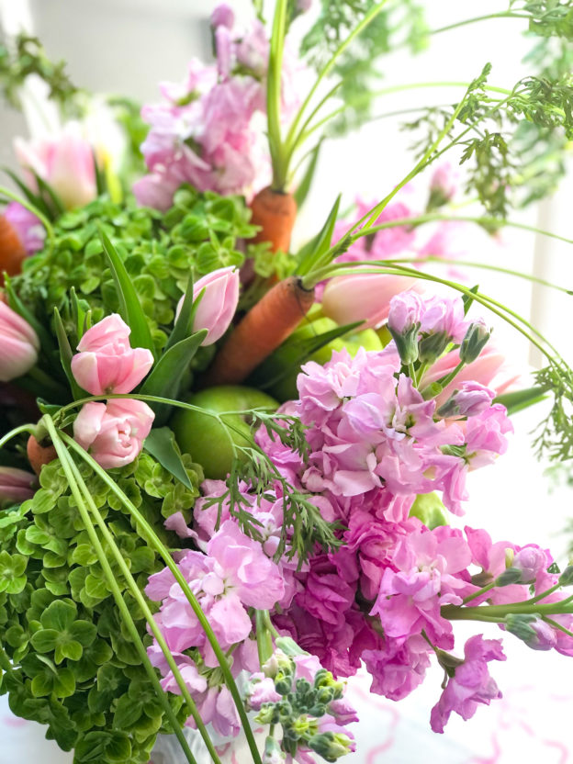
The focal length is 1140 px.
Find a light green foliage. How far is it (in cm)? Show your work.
Pixel: (139, 252)
Edges: (17, 291), (247, 221)
Span in the image = √((247 − 17)² + (291 − 221)²) = 240 px
Actual span ≈ 16.6 cm
Distance = focal length × actual span / span in the image = 1140 × 16.6 / 240 = 78.8 cm
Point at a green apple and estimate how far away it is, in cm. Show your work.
Pixel: (215, 431)
Edges: (191, 455), (252, 387)
Span in the image = √((252 − 191)² + (455 − 387)²) = 91 px
Actual span ≈ 5.8 cm
Distance = focal length × actual span / span in the image = 1140 × 5.8 / 91 = 72.7 cm
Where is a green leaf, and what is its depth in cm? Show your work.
Pixel: (128, 298)
Edges: (100, 228), (153, 354)
Span in the image = √((153 − 100)² + (354 − 228)²) = 137 px
Actual span ≈ 8.3 cm
Distance = focal length × actual span / span in the image = 1140 × 8.3 / 137 = 69.1 cm
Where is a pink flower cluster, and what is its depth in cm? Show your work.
Pixel: (214, 120)
Edges: (162, 208), (264, 27)
Span in the image = √((264 − 162)² + (208 − 27)²) = 208 px
Actual span ≈ 15.7 cm
Distance = focal length × actual span / span in the image = 1140 × 15.7 / 208 = 86.0 cm
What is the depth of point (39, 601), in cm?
64.0
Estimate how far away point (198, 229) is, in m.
0.794
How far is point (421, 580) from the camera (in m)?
0.606
